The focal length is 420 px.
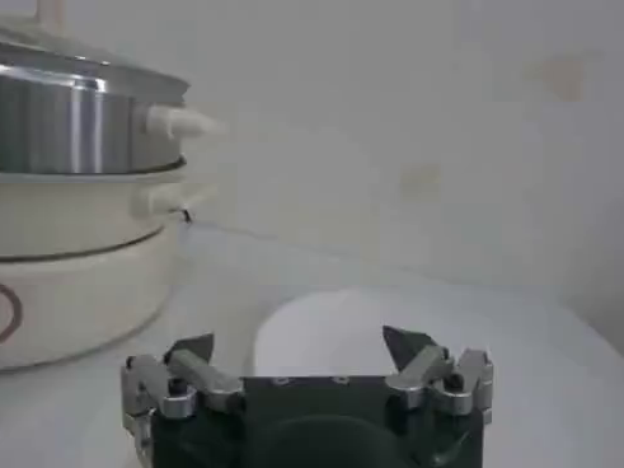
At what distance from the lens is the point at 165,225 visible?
37.1 cm

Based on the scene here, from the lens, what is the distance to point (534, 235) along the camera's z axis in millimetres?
645

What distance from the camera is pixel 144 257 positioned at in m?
0.336

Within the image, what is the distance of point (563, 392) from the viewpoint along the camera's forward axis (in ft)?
1.298

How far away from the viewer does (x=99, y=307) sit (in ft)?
1.003

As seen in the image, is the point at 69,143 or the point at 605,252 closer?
the point at 69,143

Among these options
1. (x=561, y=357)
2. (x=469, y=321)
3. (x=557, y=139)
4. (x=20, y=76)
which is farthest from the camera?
(x=557, y=139)

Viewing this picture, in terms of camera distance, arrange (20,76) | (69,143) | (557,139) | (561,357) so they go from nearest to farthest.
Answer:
(20,76)
(69,143)
(561,357)
(557,139)

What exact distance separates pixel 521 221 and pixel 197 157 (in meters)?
0.516

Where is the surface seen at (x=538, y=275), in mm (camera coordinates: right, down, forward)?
(346, 64, 659)

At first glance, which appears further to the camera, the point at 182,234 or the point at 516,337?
the point at 182,234

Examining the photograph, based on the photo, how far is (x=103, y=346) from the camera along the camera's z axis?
1.102ft

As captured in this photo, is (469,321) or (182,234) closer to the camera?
(469,321)

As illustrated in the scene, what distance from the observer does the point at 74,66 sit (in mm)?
245

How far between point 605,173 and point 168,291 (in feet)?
2.008

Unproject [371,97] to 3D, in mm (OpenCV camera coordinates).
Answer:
(86, -201, 621)

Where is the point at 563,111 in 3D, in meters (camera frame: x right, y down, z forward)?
(0.347, -0.169, 0.598)

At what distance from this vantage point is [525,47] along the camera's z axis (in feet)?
1.912

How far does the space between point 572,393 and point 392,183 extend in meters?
0.359

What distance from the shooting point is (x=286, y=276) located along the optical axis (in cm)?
55.7

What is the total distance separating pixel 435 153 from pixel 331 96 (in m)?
0.177

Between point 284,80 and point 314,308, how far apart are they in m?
0.375

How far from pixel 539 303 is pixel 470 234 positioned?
0.140 m
